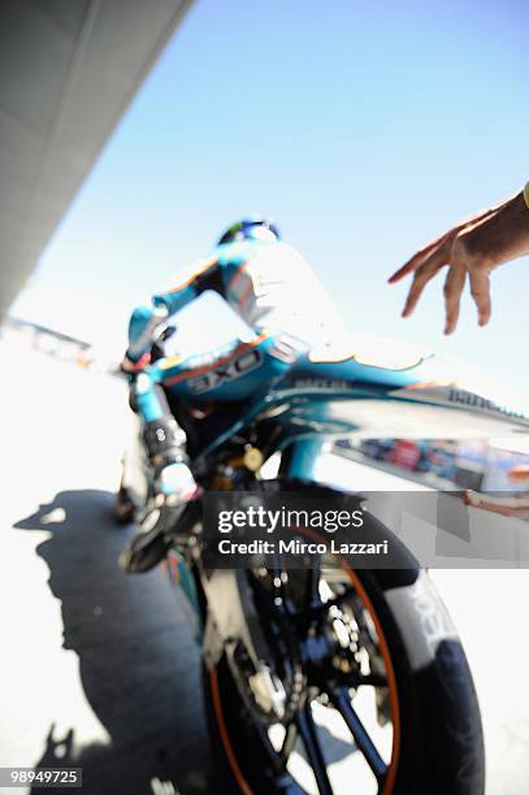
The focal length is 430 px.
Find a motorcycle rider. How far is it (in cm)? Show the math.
Position in the image: (260, 305)
Endpoints: (122, 565), (278, 233)
Size in pixels = √((278 - 122)² + (565 - 233)²) = 367 px
Physical size ≈ 125.4 cm
Depth = focal length · physical size / size in pixels = 430 · 125.4 / 367 = 146.9 cm
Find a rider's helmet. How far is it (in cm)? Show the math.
Position in the image: (251, 230)
Endpoints: (222, 235), (277, 229)
Size in pixels = √((277 - 222)² + (235 - 229)²) = 55 px
Physical size ≈ 22.9 cm
Depth = focal length · physical size / size in pixels = 430 · 22.9 / 55 = 179.0 cm
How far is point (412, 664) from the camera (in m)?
0.86
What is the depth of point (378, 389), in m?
0.97
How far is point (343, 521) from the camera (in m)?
1.04
